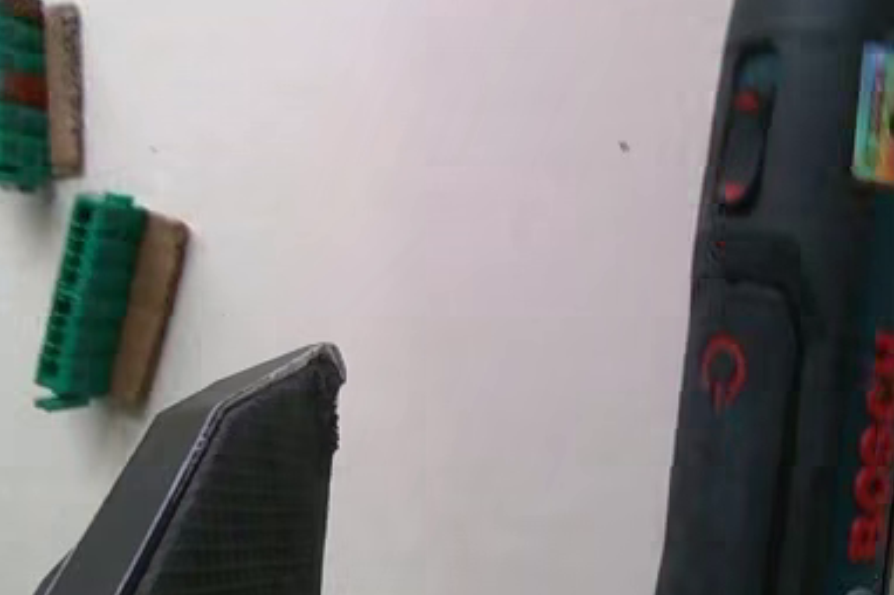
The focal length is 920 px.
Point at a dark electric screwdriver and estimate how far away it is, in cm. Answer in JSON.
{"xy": [817, 186], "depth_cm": 13.8}
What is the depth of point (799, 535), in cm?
13.7
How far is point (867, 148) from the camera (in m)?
0.139
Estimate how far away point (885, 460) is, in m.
0.142
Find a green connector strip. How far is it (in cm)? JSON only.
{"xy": [104, 233], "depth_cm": 20.7}
